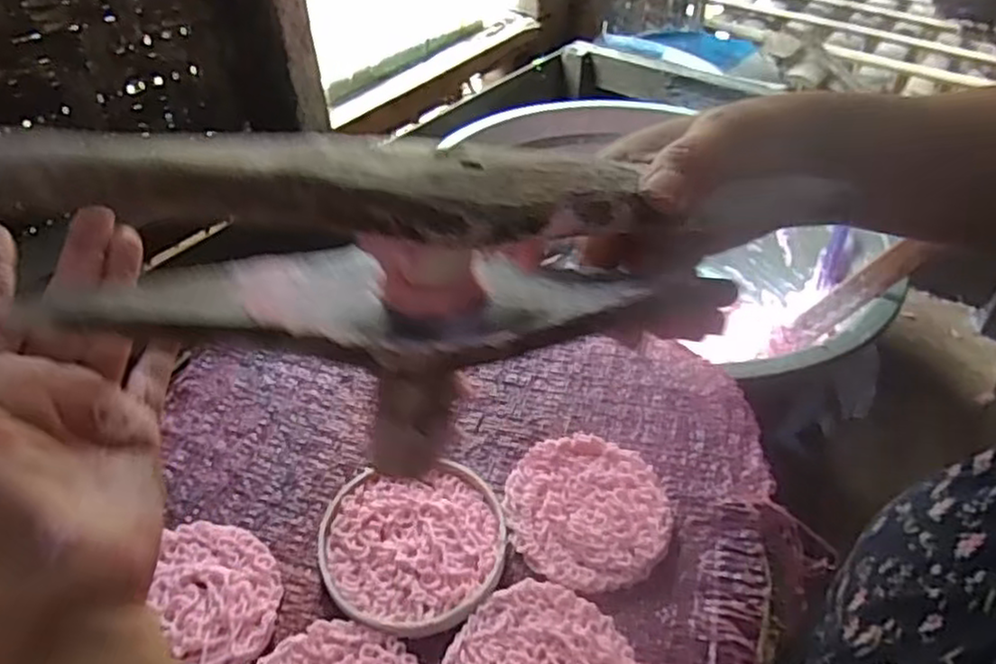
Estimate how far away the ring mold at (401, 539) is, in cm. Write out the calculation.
Edge pixels: (317, 549), (507, 549)
Physical size ≈ 9.1 cm
Apparent size = 507 − 317 = 190 px
Focal length ≈ 720 px
Distance from the camera = focal length × physical size ÷ apparent size = 720 × 9.1 ÷ 190 = 34.5 cm
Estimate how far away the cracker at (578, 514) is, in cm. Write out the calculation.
Edge pixels: (505, 511), (672, 511)
Physical size ≈ 8.3 cm
Apparent size = 672 − 505 = 167 px
Distance from the camera = focal length × physical size ÷ apparent size = 720 × 8.3 ÷ 167 = 35.8 cm
